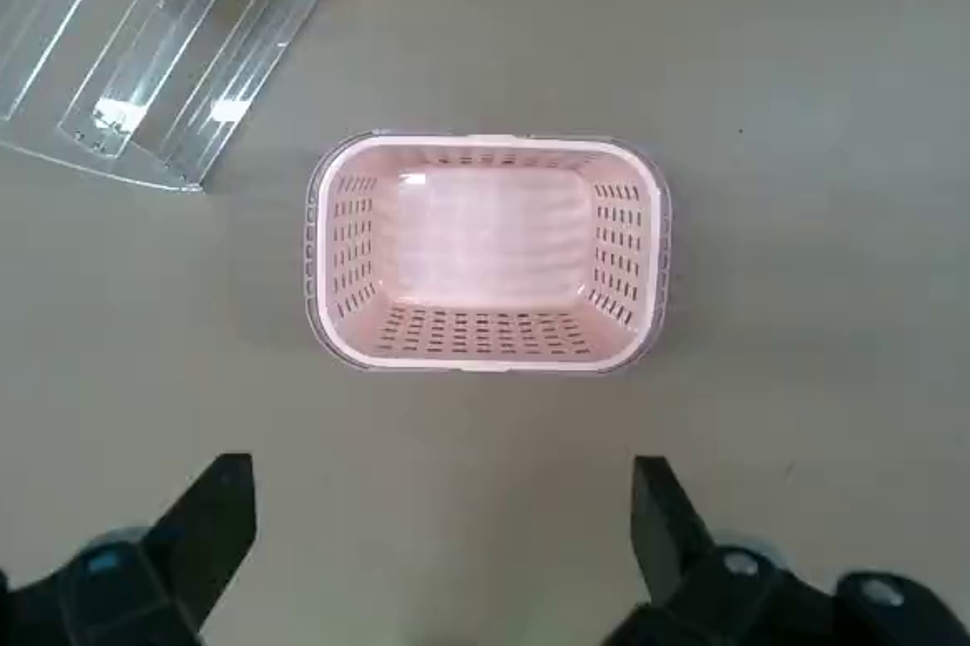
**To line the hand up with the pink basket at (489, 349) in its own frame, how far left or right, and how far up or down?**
right 0.3 in, down 3.4 in

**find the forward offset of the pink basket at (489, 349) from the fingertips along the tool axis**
~16.4 in

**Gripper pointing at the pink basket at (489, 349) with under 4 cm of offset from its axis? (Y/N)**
N

